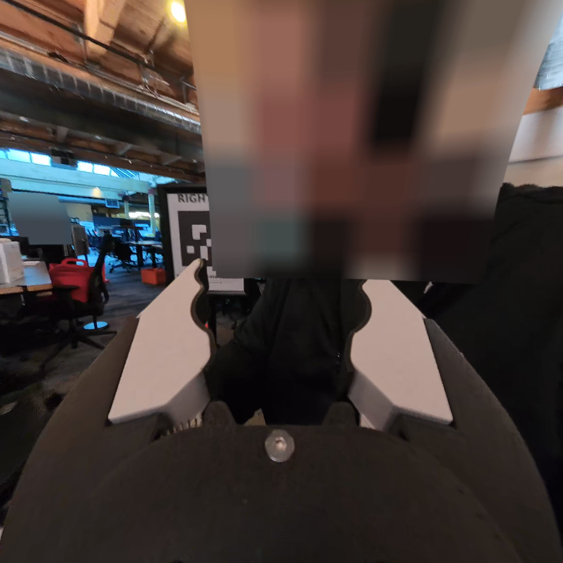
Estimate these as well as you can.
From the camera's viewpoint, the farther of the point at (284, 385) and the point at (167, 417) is the point at (284, 385).
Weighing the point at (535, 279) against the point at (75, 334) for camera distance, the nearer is the point at (535, 279).
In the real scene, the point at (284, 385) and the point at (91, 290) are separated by 2.215 metres, point to point.
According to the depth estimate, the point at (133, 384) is 0.065 metres from the camera.
